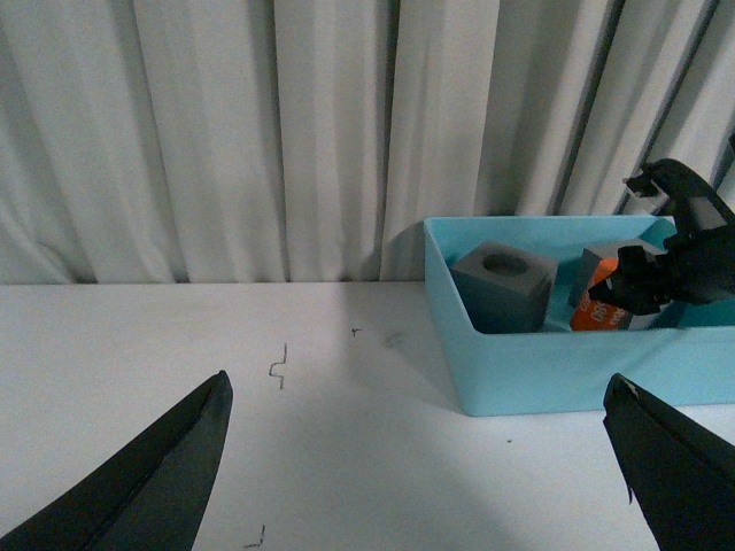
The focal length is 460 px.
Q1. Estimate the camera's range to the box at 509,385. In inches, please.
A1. ~15.8 inches

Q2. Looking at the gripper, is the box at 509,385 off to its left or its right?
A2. right

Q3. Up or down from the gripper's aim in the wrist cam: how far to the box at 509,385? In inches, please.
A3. down: 8.3 inches

